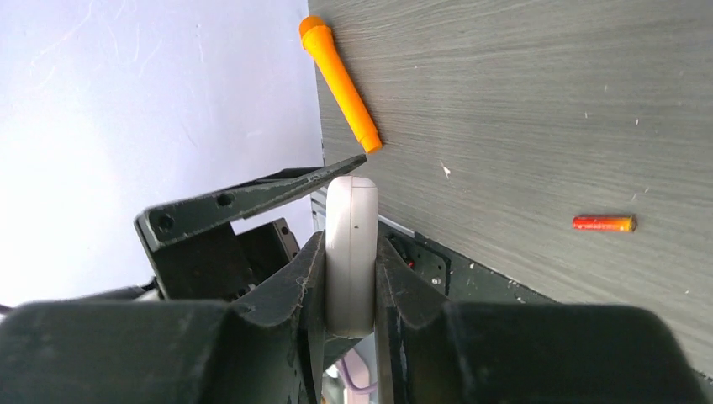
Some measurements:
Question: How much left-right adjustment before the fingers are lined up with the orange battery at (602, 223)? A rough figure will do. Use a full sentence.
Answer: Seen from the wrist camera, the orange battery at (602, 223) is offset from the fingertips by 19cm right.

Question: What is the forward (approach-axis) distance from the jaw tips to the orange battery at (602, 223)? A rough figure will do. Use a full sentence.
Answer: The gripper's remaining advance to be level with the orange battery at (602, 223) is 9cm.

